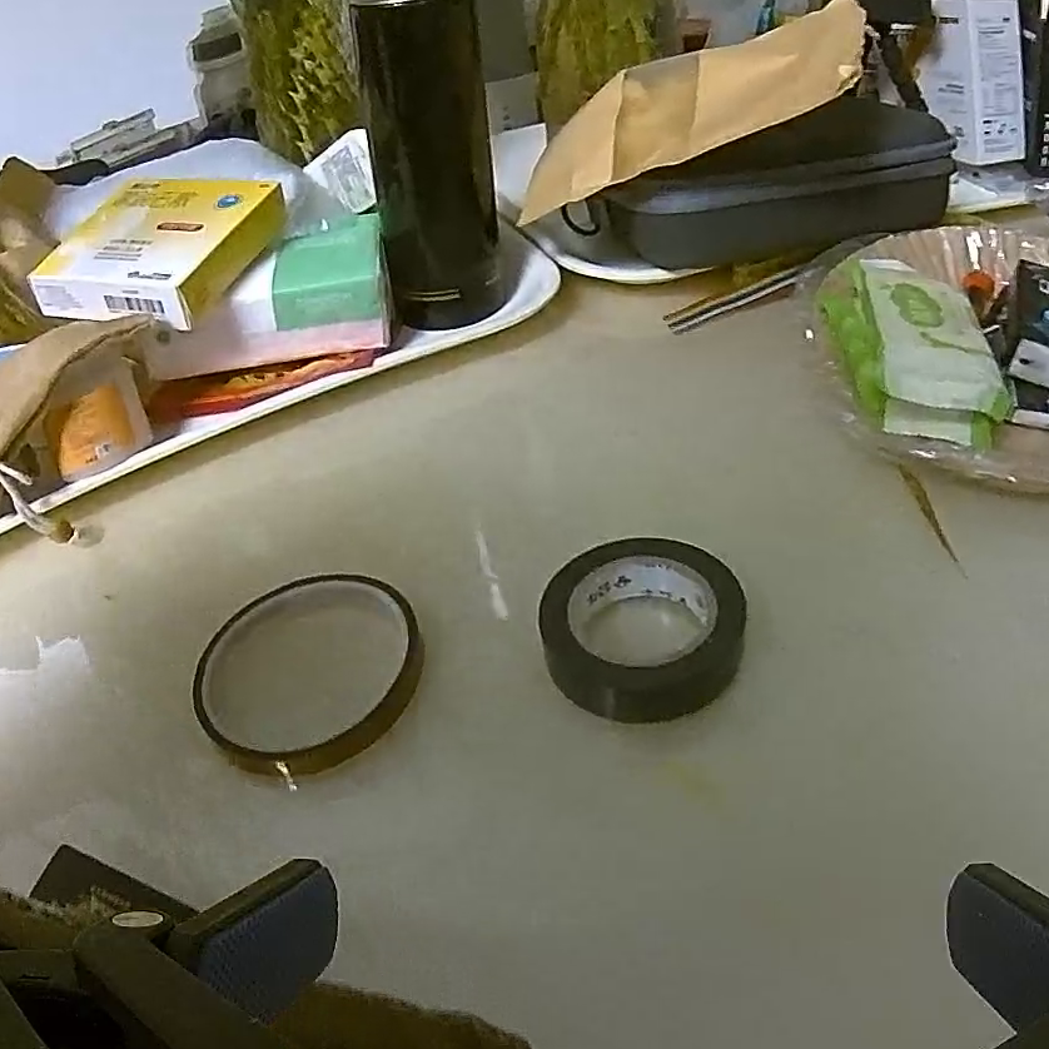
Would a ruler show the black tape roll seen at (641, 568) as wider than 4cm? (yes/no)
yes

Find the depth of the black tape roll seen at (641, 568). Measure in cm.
35.0cm

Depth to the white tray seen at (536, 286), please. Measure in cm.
50.3cm

